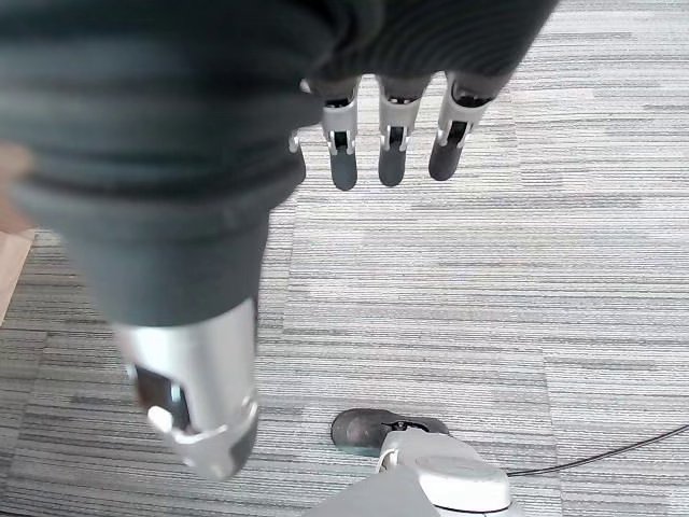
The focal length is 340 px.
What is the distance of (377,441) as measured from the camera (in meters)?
0.454

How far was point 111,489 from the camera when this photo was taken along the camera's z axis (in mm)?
496

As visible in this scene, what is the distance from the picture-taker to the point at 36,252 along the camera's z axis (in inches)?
25.03

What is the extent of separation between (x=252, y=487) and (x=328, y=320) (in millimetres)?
259

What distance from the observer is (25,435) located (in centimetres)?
53.6

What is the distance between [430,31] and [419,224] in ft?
1.703

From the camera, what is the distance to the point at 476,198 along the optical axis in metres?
0.578

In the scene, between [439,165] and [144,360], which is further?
[439,165]

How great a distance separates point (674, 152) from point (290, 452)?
2.578 feet

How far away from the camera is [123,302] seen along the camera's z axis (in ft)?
0.204

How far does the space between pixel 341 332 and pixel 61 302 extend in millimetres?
495

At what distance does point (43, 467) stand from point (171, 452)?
0.209 m

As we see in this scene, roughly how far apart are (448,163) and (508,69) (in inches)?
3.21

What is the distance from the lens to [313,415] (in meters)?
0.502

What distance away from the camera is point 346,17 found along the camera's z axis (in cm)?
6.2

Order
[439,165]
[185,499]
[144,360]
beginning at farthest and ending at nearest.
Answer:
[185,499] > [439,165] > [144,360]

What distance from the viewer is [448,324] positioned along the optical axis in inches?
20.55

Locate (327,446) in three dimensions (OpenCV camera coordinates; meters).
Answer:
(0.000, 0.246, 0.488)

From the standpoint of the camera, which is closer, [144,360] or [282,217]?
[144,360]

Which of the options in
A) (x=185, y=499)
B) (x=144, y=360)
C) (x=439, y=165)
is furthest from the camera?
(x=185, y=499)

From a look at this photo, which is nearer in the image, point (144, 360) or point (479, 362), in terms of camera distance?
point (144, 360)

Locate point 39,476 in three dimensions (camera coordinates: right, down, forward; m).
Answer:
(-0.442, 0.309, 0.514)

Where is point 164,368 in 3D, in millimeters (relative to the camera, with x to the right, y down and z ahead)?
(-34, 19, 70)
